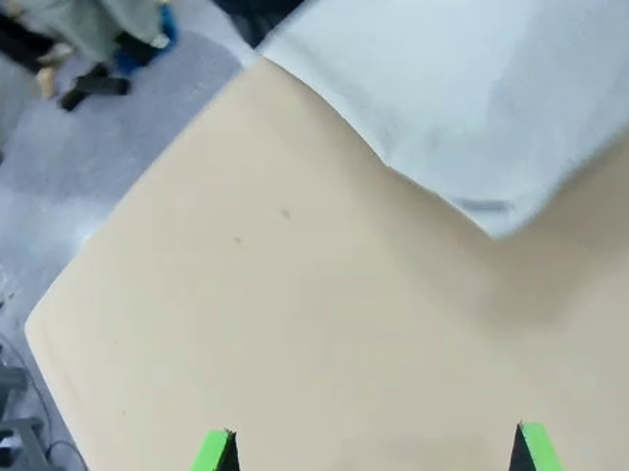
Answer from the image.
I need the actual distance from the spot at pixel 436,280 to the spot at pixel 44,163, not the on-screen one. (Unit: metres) My estimate is 2.168 m.
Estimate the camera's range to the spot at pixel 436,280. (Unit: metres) 0.427 m or so.
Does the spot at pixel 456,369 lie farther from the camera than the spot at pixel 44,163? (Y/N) N.
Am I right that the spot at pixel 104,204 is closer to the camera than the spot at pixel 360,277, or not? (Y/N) N.
